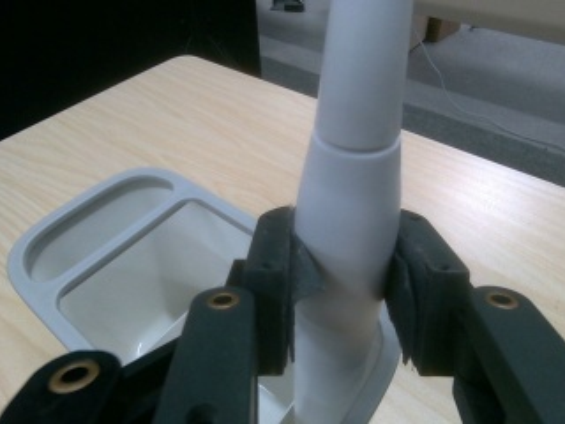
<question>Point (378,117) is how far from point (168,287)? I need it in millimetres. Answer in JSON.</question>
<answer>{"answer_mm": 187}</answer>
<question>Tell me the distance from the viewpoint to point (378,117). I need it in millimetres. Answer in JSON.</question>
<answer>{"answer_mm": 73}</answer>
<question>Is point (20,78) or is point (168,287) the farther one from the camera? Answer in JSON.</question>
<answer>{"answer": "point (20,78)"}</answer>
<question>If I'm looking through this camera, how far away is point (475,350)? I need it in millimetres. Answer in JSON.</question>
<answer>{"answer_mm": 63}</answer>
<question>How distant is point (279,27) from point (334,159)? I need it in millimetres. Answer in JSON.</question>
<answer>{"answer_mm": 2344}</answer>
